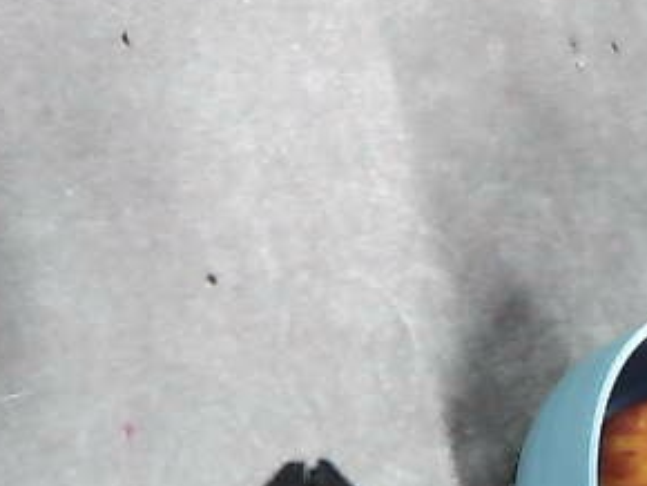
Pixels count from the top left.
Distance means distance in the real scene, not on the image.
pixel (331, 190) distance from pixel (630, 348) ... 0.10 metres
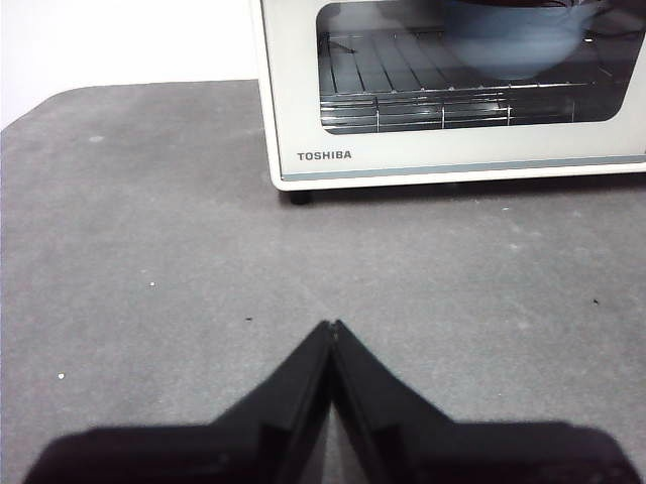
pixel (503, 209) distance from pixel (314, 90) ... 0.18 metres
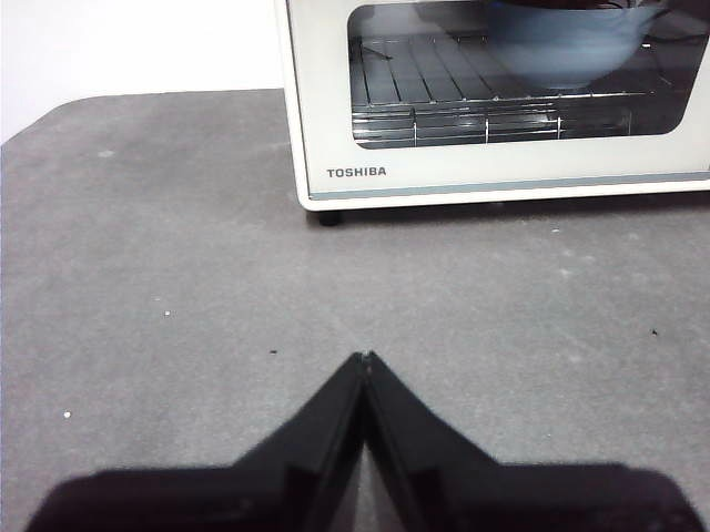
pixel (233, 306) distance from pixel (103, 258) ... 0.12 metres
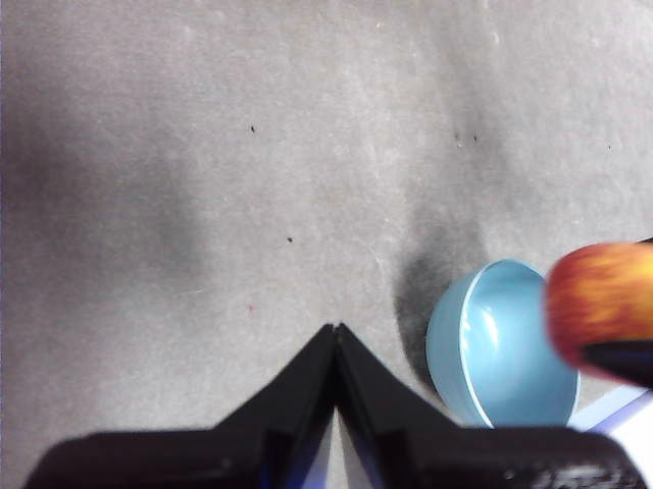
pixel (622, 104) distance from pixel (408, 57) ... 0.38 metres
